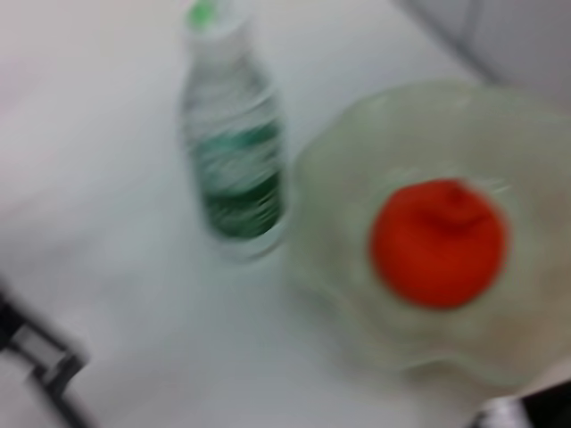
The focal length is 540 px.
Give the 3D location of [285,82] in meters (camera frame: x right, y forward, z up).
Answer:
(-0.005, 0.483, 0.119)

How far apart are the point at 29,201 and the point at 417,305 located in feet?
0.991

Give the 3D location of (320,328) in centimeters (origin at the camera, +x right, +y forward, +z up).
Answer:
(1.9, 35.7, -7.5)

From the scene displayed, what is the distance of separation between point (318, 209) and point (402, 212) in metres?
0.059

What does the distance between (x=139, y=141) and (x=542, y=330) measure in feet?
1.087

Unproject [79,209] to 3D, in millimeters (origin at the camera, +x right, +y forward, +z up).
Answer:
(-163, 419, 5)

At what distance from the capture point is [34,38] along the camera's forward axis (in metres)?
0.530

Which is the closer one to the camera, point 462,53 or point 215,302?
point 215,302

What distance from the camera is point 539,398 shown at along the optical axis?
0.717 ft

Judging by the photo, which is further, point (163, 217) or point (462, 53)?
point (462, 53)

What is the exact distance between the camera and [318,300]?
1.206ft

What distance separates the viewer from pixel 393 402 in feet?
1.082

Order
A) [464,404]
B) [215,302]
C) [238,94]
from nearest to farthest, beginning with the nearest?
[238,94] < [464,404] < [215,302]

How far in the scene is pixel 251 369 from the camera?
0.345m

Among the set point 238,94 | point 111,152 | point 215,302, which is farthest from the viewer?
point 111,152

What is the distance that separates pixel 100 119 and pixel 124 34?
10.9 cm

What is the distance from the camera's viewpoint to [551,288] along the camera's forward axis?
341 millimetres

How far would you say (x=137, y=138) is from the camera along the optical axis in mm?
455

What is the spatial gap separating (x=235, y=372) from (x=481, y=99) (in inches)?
10.05

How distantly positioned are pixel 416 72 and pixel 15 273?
0.362 metres

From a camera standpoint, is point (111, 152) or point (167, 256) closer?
point (167, 256)

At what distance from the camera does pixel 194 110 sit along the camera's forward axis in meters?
0.280

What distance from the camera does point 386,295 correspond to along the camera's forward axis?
1.159ft
